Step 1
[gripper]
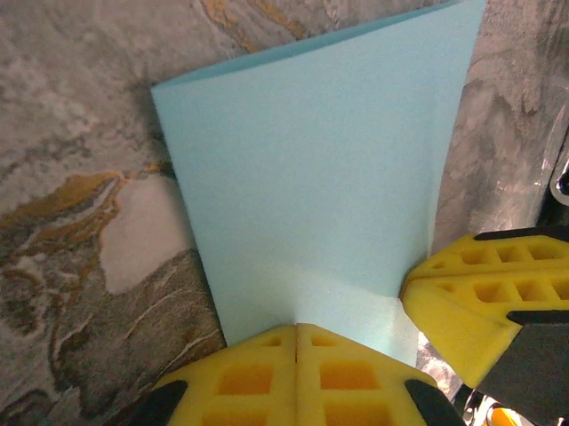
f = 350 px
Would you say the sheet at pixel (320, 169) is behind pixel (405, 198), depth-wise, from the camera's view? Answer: no
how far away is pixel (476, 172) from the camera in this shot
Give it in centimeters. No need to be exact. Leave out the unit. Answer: 16
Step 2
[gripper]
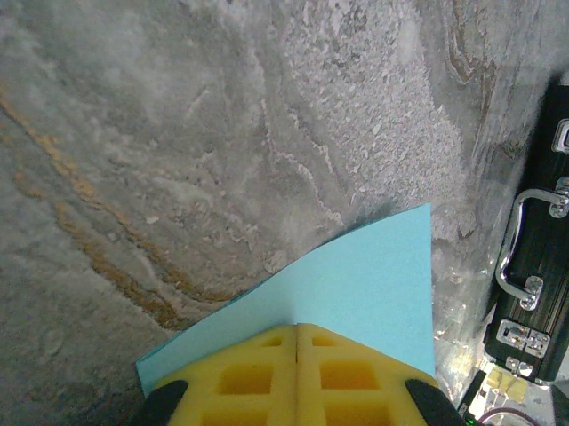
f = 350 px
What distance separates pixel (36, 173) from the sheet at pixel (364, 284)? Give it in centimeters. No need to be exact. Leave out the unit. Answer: 9
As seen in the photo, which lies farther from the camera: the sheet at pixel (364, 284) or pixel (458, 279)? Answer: pixel (458, 279)
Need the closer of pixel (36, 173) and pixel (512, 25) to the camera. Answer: pixel (36, 173)
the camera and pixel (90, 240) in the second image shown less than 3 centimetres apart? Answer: no
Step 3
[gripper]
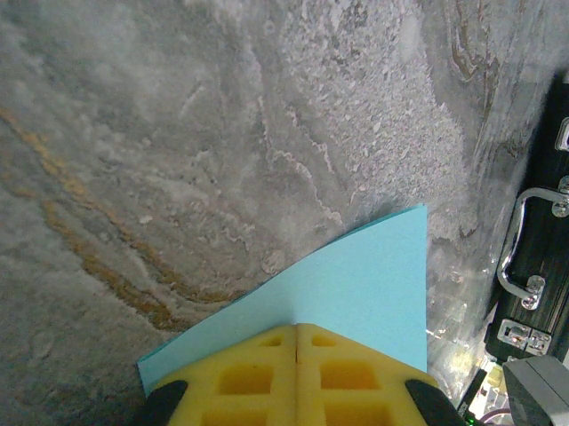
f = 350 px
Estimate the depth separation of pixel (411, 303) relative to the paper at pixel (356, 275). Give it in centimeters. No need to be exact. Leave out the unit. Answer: 3
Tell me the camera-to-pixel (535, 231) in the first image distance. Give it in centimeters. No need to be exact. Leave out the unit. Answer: 14
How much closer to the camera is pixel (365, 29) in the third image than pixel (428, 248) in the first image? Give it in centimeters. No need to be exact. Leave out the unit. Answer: 6
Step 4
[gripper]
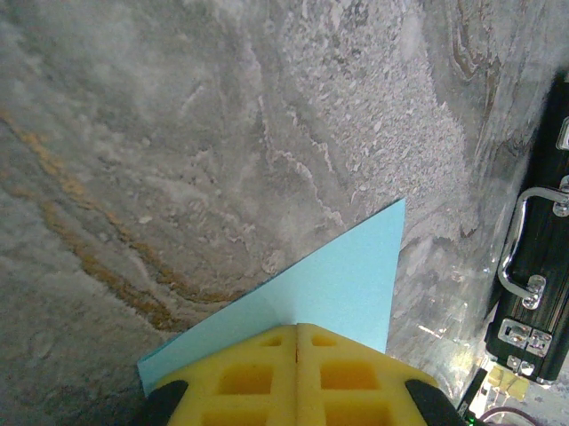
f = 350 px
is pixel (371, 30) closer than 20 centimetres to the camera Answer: yes
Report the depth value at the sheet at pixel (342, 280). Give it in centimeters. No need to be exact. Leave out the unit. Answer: 11
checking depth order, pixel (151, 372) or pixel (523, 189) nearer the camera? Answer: pixel (151, 372)
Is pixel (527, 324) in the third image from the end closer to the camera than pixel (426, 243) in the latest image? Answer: no
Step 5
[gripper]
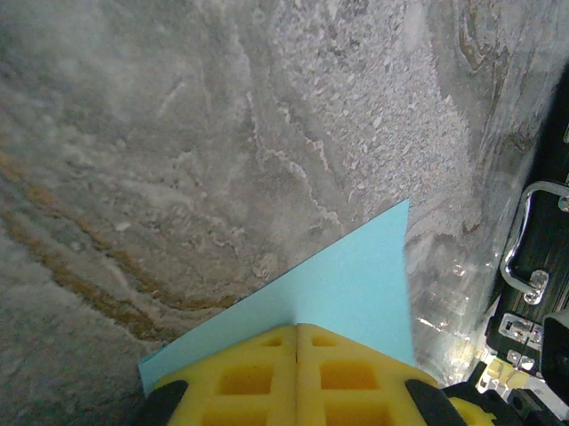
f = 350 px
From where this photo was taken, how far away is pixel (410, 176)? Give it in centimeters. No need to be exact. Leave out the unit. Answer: 12
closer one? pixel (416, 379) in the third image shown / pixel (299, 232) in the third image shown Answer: pixel (416, 379) in the third image shown
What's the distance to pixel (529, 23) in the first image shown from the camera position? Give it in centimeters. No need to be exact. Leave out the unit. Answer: 14
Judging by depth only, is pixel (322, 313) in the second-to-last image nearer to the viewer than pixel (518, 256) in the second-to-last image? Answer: yes
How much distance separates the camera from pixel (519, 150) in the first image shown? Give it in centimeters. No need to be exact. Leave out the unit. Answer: 20
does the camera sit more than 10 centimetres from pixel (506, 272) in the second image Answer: yes
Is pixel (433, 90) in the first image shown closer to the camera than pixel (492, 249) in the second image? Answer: yes
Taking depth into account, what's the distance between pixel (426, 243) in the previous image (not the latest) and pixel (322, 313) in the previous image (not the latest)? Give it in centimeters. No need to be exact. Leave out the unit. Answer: 8
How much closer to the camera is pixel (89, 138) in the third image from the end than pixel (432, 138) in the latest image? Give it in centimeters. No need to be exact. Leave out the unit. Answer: 8
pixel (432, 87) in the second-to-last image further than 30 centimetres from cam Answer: no
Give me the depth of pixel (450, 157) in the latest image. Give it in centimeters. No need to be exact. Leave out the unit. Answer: 14
